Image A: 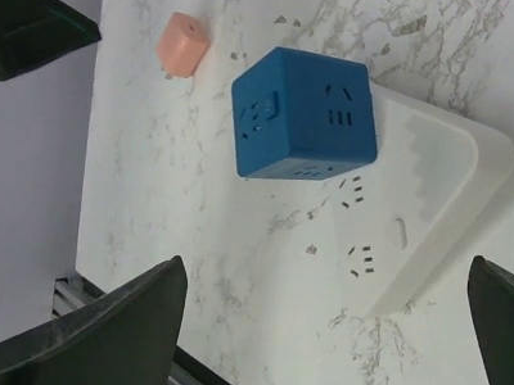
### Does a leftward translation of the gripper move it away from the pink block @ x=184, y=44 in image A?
No

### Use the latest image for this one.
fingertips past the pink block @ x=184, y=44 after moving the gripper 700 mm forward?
Yes

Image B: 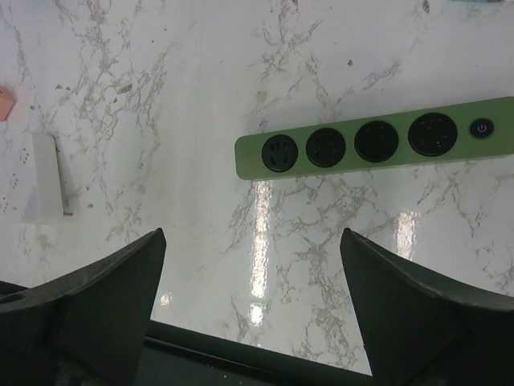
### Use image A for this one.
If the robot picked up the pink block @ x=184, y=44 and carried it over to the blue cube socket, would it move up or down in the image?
Down

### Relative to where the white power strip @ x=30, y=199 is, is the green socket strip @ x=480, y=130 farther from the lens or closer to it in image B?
Closer

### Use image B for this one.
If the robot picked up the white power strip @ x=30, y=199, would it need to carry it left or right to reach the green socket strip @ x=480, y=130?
Right

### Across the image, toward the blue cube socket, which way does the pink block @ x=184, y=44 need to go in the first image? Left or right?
Right

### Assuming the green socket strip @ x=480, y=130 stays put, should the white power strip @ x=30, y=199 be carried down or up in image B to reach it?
Up

